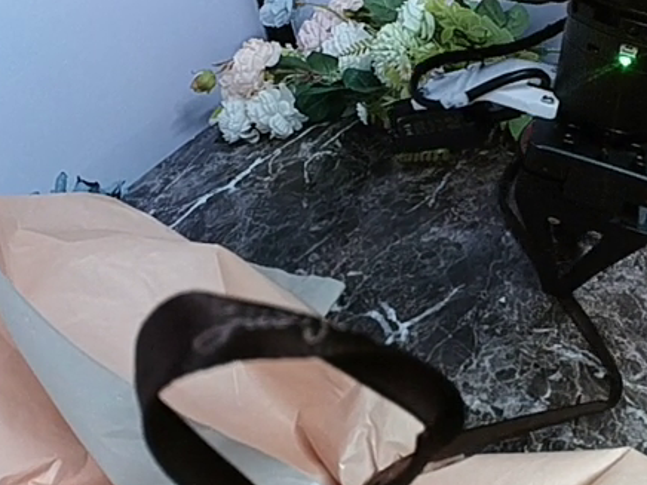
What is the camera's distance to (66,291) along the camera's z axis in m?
0.20

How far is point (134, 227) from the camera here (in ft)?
0.92

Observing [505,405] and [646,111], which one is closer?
[646,111]

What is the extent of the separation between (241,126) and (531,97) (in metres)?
0.37

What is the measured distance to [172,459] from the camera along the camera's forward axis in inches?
2.44

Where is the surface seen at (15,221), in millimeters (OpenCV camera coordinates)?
(-158, -12, 230)

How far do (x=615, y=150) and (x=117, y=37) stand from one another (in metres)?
0.53

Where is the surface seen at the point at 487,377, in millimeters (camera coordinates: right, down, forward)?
(80, 65, 233)

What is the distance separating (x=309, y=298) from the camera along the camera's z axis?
306mm

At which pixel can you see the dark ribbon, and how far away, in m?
(201, 330), 0.055 m

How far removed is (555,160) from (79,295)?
0.21 m

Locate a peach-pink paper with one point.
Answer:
(37, 389)

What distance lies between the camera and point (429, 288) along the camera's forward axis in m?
0.29

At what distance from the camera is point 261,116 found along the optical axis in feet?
1.66

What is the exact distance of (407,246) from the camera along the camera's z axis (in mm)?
329

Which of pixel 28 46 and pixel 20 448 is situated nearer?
pixel 20 448

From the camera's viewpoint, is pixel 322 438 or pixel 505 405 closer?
pixel 322 438

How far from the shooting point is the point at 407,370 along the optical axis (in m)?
0.06
